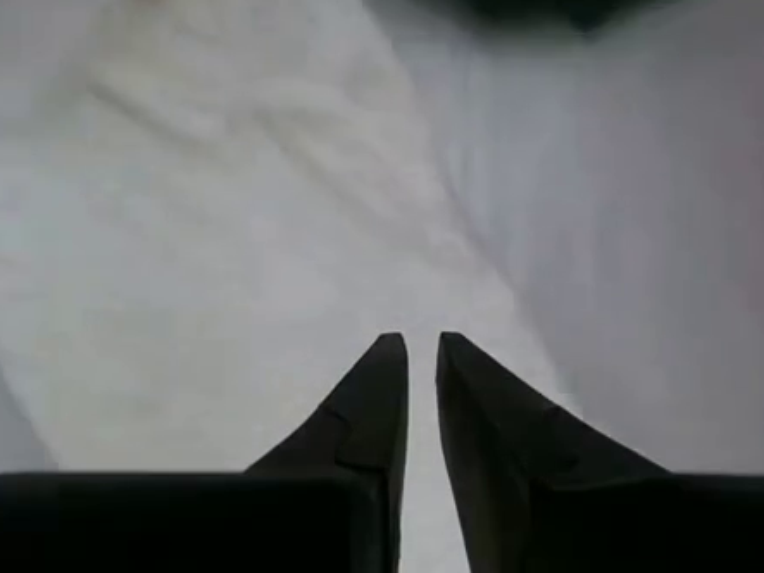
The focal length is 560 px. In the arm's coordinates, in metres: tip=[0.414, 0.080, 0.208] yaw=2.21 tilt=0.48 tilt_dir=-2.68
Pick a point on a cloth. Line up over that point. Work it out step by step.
Cloth: at (207, 211)
Where the gripper would land: (353, 338)
Error right in the image ~ -0.080 m
Error up in the image ~ 0.067 m
Image right, in the arm's axes = (cos(yaw), sin(yaw)) = (cos(2.21), sin(2.21)) = (-0.597, 0.803)
Image up, in the arm's axes = (-sin(yaw), cos(yaw)) = (-0.803, -0.597)
Move = error right * image right + error up * image up = -0.080 * (-0.597, 0.803) + 0.067 * (-0.803, -0.597) = (-0.006, -0.104) m
New position = tip + move = (0.414, 0.080) + (-0.006, -0.104) = (0.408, -0.024) m
Length of the move = sqrt((-0.006)**2 + (-0.104)**2) = 0.104 m
Lined up before moving (within 0.02 m)? 0.104 >= 0.02, so no
